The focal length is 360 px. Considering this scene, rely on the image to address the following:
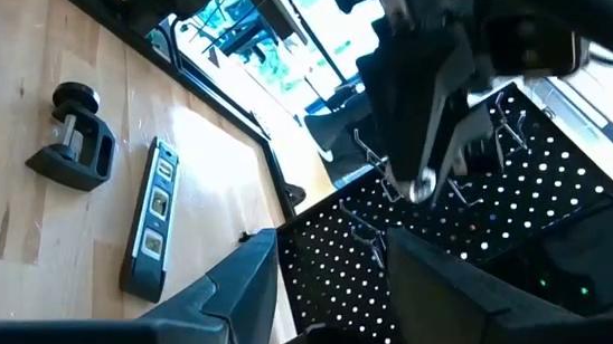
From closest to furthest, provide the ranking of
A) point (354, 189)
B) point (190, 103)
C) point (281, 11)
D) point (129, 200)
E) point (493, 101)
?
point (129, 200), point (493, 101), point (354, 189), point (190, 103), point (281, 11)

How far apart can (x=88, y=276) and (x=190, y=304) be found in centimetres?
29.2

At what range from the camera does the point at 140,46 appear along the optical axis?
22.26 inches

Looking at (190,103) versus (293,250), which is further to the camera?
(190,103)

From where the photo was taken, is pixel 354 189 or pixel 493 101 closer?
pixel 493 101

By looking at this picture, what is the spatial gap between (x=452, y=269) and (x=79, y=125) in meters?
0.381

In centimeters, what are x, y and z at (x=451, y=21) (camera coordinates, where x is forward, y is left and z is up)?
(18.7, -7.4, 7.7)

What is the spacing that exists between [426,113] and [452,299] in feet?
0.407

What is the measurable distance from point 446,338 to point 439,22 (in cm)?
16.2

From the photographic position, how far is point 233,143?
708 millimetres

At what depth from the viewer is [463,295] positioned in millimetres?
64

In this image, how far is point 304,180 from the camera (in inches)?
37.94

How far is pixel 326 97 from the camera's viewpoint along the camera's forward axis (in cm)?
282.7

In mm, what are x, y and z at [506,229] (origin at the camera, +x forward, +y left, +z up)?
(411, -226, -65)

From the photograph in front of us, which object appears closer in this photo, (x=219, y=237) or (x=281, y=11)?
(x=219, y=237)

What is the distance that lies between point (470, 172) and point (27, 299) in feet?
1.087

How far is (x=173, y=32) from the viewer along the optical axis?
0.613 meters

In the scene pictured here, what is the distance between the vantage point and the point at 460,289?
0.066m

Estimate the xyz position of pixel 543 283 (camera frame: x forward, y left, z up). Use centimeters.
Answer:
(34.7, -22.7, -10.7)

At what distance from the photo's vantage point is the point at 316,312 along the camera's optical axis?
1.633 feet

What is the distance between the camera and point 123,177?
1.296 ft

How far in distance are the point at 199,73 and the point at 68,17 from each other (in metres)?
0.256

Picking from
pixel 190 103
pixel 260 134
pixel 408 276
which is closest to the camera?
pixel 408 276
